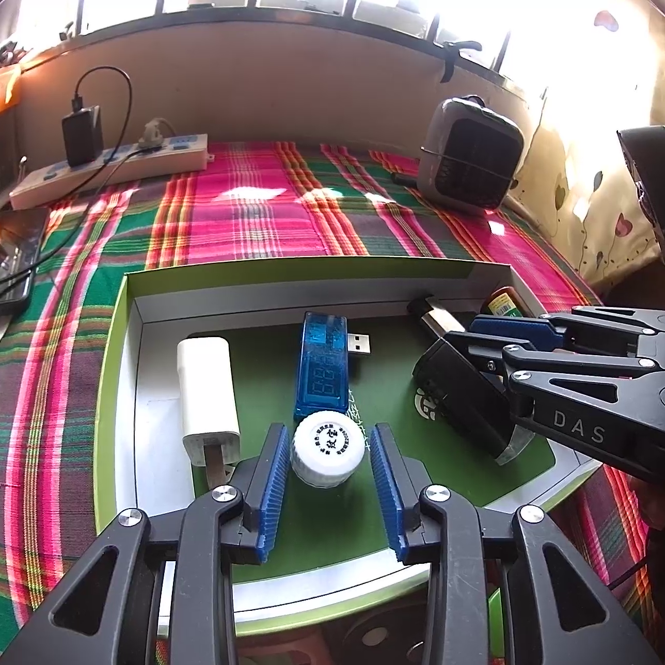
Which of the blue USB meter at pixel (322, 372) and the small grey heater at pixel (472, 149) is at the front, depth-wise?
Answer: The blue USB meter
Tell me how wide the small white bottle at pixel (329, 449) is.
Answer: Approx. 2.7 cm
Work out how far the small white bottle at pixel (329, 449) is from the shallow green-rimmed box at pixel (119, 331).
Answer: Approx. 9.9 cm
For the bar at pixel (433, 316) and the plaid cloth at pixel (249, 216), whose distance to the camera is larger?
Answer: The plaid cloth
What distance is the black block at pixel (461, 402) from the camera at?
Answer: Approx. 13.9 cm
